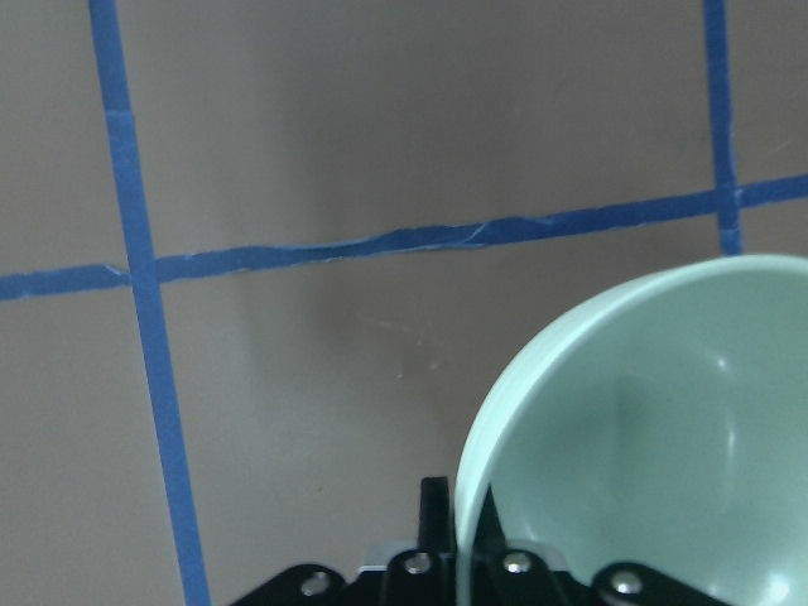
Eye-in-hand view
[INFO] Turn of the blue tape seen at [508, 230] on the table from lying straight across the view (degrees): 7
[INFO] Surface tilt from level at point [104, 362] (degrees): 0
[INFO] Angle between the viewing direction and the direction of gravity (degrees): 7
